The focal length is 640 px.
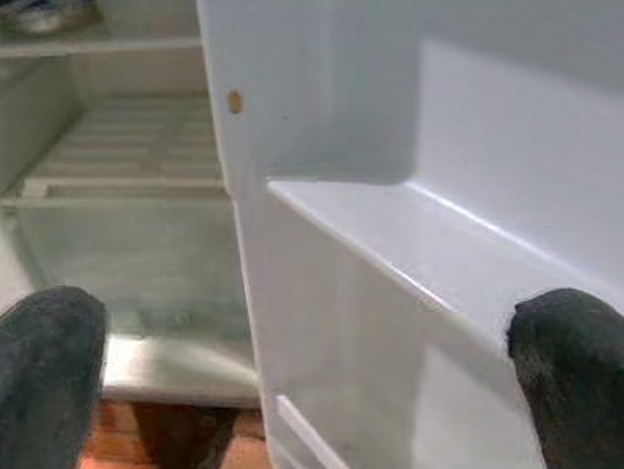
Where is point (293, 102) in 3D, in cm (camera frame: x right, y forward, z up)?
(-1.2, 40.4, 8.2)

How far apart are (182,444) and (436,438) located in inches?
23.71

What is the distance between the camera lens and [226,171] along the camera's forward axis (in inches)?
17.07

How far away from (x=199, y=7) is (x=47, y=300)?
1.059ft

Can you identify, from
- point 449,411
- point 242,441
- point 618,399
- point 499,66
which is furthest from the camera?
point 242,441

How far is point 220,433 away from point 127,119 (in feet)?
1.677

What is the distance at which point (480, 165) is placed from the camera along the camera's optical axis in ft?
1.167

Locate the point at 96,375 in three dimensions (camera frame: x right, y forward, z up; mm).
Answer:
(-34, 94, -22)

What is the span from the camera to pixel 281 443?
0.584 meters

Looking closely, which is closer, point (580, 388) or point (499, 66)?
point (580, 388)

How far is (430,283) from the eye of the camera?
33.0 cm

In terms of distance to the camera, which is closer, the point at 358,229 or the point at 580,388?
the point at 580,388

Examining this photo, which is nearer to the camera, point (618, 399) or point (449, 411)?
point (618, 399)

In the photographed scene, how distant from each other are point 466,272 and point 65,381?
10.97 inches

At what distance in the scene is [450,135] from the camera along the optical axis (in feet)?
1.202

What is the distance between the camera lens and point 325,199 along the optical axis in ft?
1.342

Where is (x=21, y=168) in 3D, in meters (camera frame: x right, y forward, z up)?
(-0.370, 0.781, 0.084)

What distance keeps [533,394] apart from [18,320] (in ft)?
0.249

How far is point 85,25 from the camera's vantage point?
0.655 metres

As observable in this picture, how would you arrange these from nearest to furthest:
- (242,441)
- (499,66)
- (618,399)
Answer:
(618,399)
(499,66)
(242,441)

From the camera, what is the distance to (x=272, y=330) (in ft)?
1.677

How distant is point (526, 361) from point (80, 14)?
66.5 cm

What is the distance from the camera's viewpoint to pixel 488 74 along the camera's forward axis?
12.99 inches
